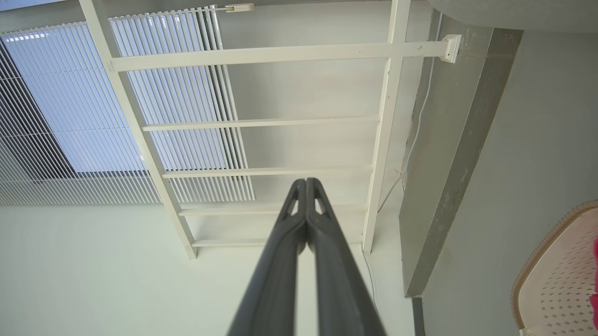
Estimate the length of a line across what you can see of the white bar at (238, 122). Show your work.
Actual size ≈ 82.2 cm
Edge pixels: (142, 127), (378, 117)
Size in pixels = √((378 − 142)² + (127 − 117)²) = 236 px
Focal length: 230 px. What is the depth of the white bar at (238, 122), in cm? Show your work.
Depth = focal length × actual size / size in pixels = 230 × 82.2 / 236 = 80.1 cm
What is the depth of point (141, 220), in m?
1.26
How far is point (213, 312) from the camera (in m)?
1.06
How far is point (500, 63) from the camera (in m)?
0.52
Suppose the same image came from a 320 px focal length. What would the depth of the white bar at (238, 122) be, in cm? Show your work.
Depth = focal length × actual size / size in pixels = 320 × 82.2 / 236 = 111.5 cm
